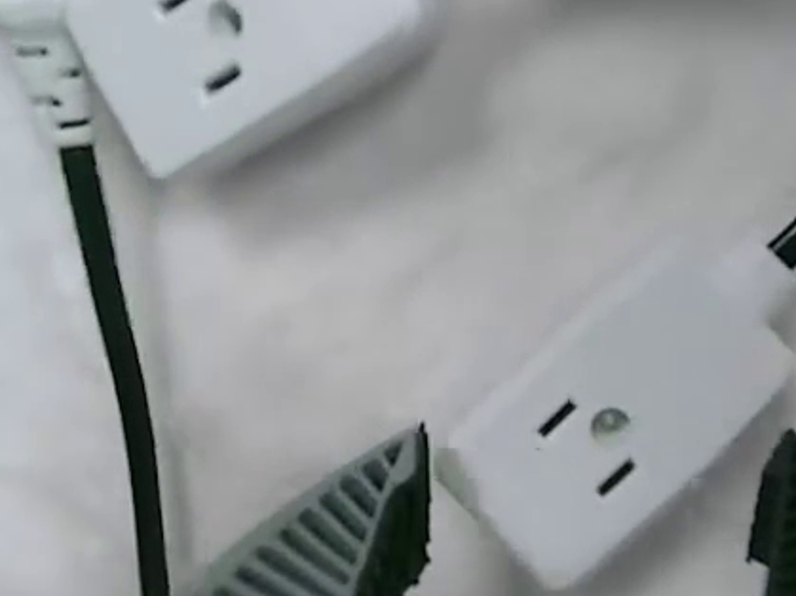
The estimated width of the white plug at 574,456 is 2.7 cm.
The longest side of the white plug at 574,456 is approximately 5.6 cm.
